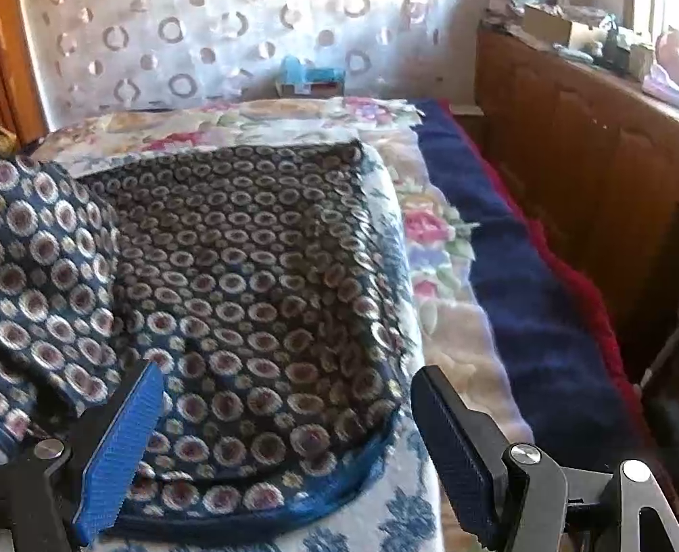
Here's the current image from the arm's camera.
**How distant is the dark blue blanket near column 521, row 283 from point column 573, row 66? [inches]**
Approx. 38.7in.

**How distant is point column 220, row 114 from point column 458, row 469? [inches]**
Approx. 54.6in.

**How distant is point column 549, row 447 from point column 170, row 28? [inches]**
Approx. 84.9in.

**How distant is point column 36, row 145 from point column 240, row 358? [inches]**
Approx. 58.0in.

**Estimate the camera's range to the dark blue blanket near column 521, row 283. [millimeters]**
Approx. 636mm.

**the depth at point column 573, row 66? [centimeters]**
Approx. 111.0cm.

